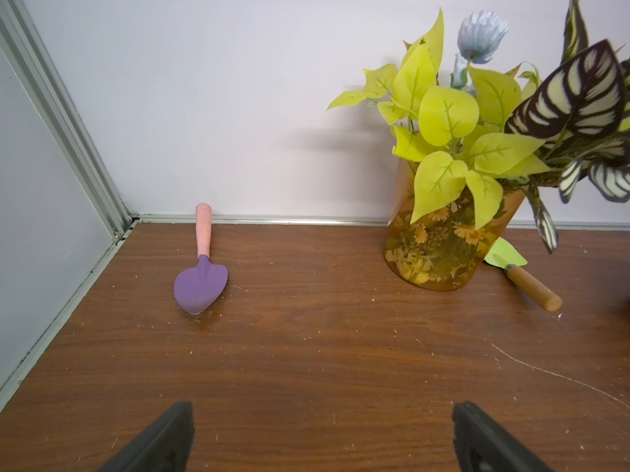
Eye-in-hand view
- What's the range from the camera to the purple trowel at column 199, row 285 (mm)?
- approximately 372 mm
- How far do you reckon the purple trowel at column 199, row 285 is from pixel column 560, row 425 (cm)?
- approximately 44.5 cm
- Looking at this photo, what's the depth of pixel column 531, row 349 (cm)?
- approximately 31.9 cm
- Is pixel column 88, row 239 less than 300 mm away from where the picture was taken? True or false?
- false
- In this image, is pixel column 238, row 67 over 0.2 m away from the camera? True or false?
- true
